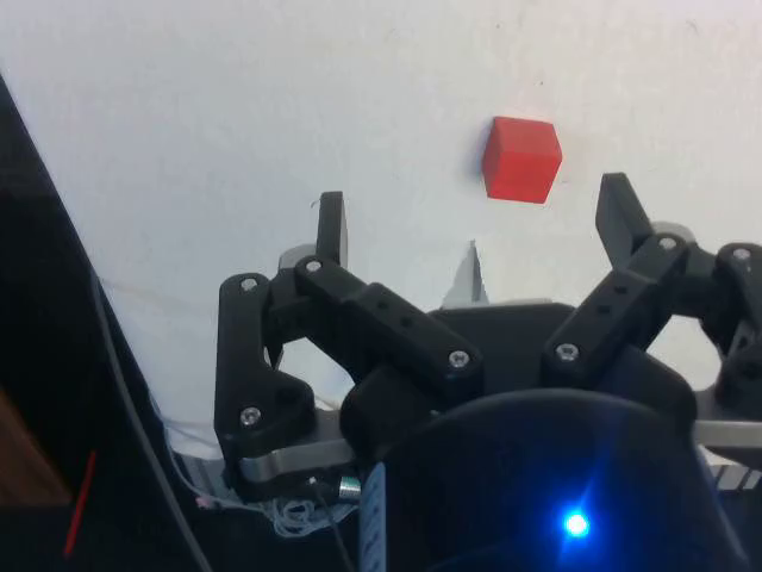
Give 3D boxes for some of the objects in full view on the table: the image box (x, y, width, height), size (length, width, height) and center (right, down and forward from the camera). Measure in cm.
- red cube: [482, 117, 80, 87]; [5.2, 4.8, 5.2]; [11.3, -10.7, 60.0] cm

